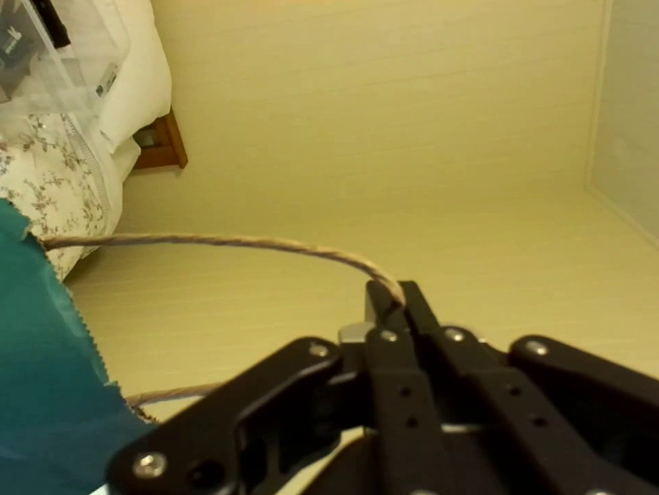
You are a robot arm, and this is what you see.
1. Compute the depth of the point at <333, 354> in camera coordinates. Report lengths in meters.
0.12 meters
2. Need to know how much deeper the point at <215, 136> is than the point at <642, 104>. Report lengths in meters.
0.31 meters
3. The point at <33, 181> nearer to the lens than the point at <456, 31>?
yep
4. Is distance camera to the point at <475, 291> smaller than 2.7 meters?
yep
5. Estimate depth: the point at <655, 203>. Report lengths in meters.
1.40 meters
